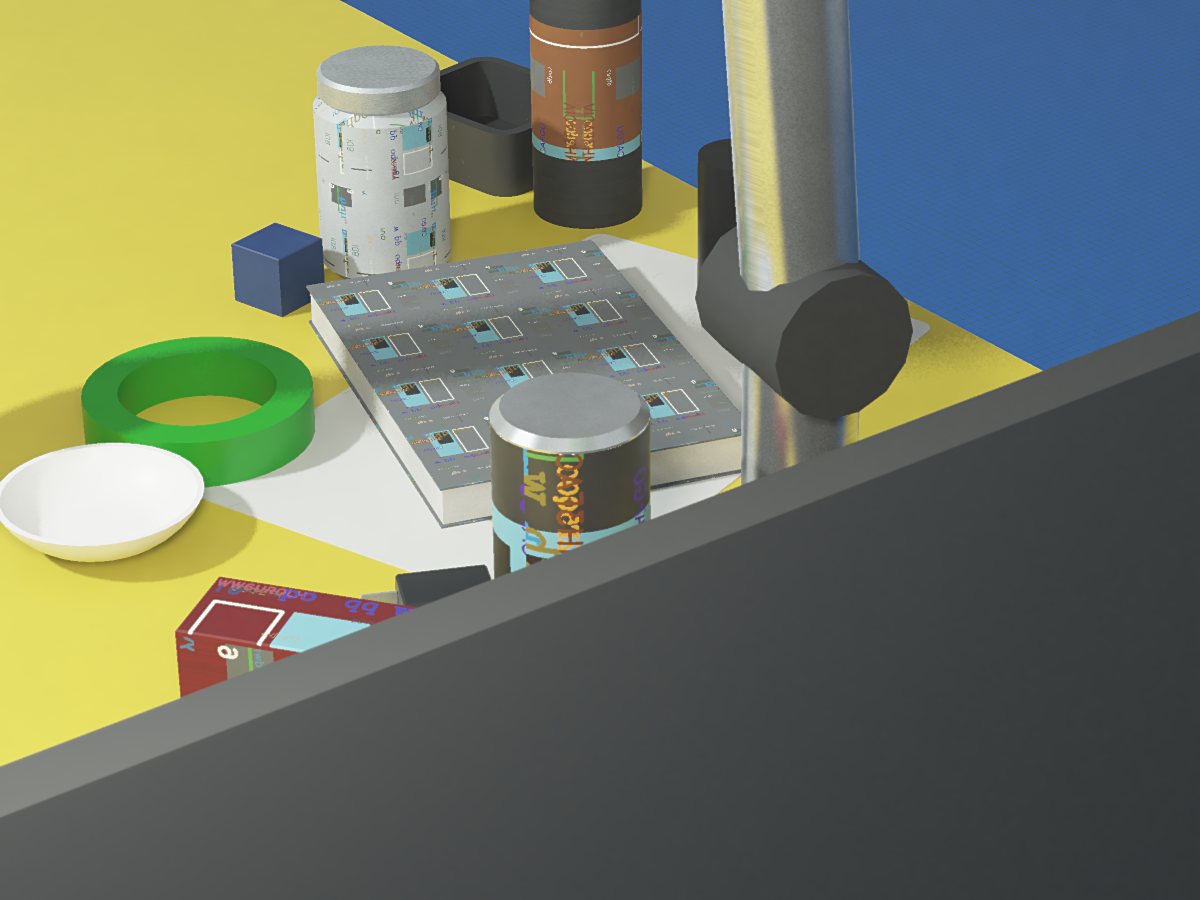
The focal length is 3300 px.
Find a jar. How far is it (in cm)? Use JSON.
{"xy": [381, 161], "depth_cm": 168.8}
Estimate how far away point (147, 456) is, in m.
1.528
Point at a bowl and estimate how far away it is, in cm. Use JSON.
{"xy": [99, 500], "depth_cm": 152.3}
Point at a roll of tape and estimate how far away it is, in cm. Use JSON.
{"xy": [206, 375], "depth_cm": 161.6}
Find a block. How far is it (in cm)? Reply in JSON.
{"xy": [277, 268], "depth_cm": 168.5}
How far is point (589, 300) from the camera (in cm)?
166.3
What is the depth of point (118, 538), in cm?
149.2
